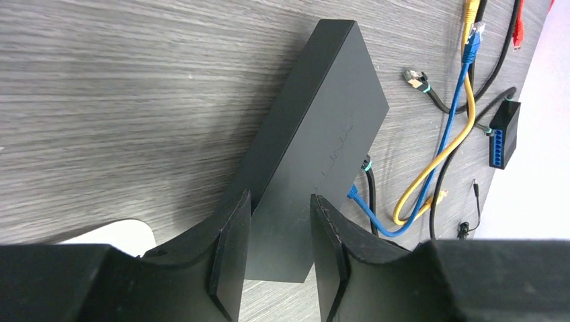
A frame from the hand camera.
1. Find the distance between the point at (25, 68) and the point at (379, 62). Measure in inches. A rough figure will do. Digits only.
9
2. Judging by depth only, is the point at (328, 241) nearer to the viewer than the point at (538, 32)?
Yes.
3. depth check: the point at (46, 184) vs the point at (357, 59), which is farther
point at (357, 59)
